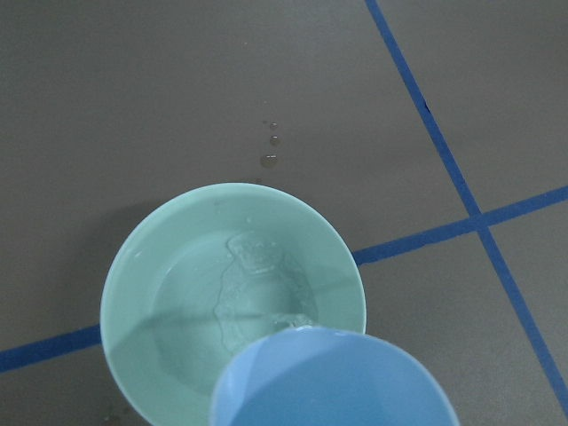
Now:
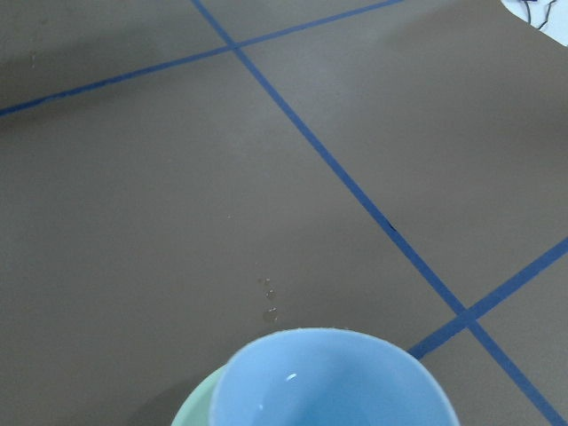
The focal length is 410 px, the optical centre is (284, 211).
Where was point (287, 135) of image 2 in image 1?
out of view
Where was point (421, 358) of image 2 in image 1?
[420, 247]
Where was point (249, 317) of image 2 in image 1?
[245, 156]
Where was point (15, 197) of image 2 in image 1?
out of view
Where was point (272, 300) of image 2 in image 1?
[274, 145]
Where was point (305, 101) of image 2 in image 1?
out of view
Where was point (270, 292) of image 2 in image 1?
[274, 137]
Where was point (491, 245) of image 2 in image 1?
[527, 157]
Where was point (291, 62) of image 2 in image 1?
out of view
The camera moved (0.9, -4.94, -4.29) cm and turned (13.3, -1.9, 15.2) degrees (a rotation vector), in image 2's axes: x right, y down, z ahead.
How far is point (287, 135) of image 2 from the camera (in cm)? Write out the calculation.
Same point in image 1: out of view, so can't triangulate
Estimated depth ≈ 45.0 cm
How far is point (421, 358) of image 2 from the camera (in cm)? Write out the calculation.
Same point in image 1: (420, 247)
Lens distortion: small
Without the rotation = (420, 247) rotated by (-13.3, 1.9, -15.2) degrees = (459, 305)
Parallax in y = 305 − 358 = -53 px
Pixels from centre = 305 − 211 = 94 px
Depth = (focal length × move down − pixels from centre × move ahead) / parallax = (410 × (-4.94) − 94 × (-4.29)) / (-53) = (-2025.4 − (-403.26)) / (-53) = -1622.14 / (-53) = 30.6 cm
